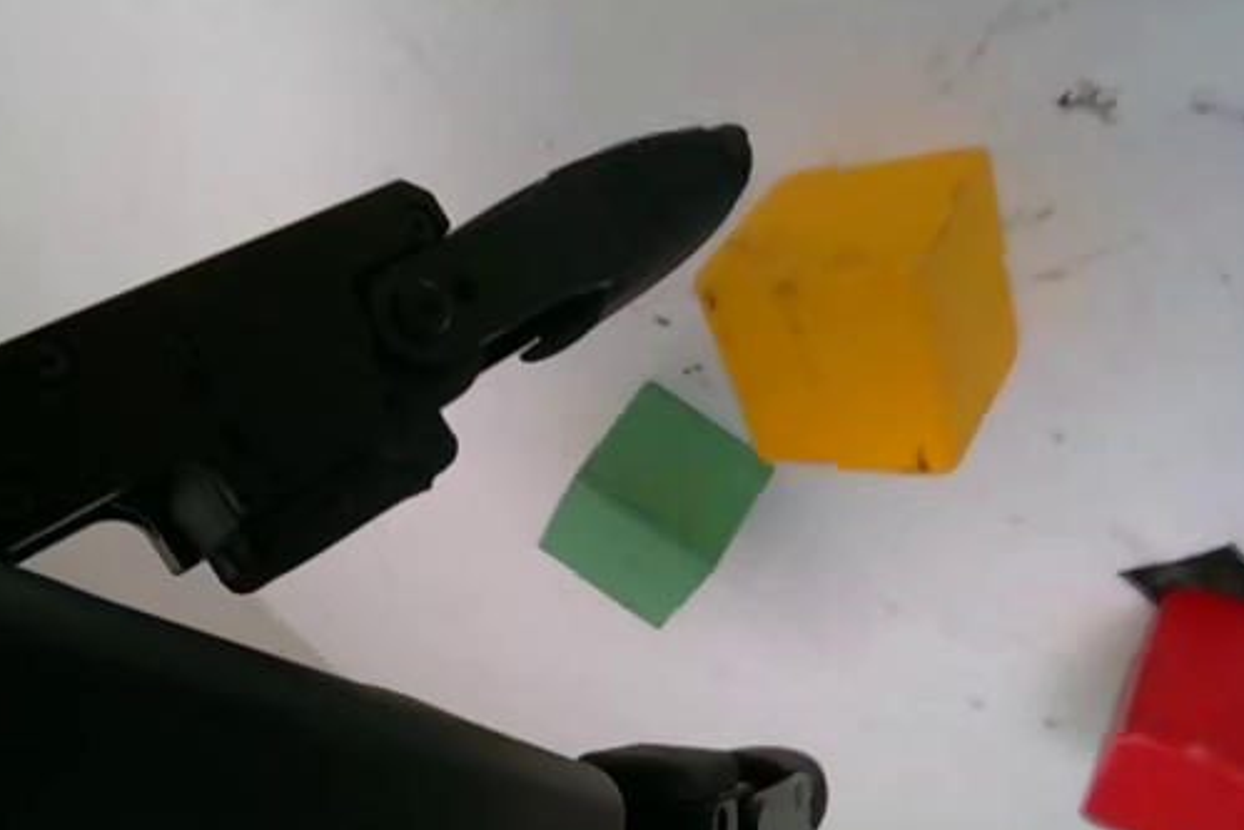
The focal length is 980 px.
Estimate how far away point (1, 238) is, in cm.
50.4
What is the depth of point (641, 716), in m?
0.489
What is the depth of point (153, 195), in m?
0.391
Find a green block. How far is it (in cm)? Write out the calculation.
Pixel: (656, 504)
Edge pixels: (598, 587), (715, 422)
Size in pixels = √((715 - 598)² + (587 - 422)²) = 202 px
Actual size ≈ 6.3 cm
Depth = focal length × actual size / size in pixels = 980 × 6.3 / 202 = 30.6 cm
